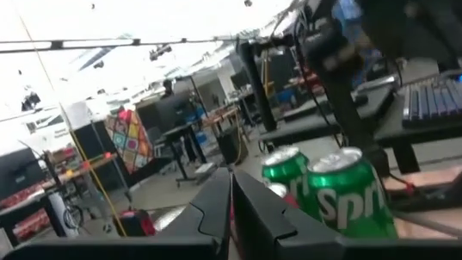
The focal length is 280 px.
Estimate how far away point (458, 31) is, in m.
0.197
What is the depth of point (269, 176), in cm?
36.2
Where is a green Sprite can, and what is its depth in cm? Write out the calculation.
Position in the image: (343, 179)
Opposite edges: (320, 209), (382, 188)
Apparent span = √((382 − 320)² + (209 − 188)²) = 65 px
Real span ≈ 6.0 cm
Depth = focal length × real span ÷ apparent span = 280 × 6.0 ÷ 65 = 25.8 cm
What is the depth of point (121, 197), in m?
4.365
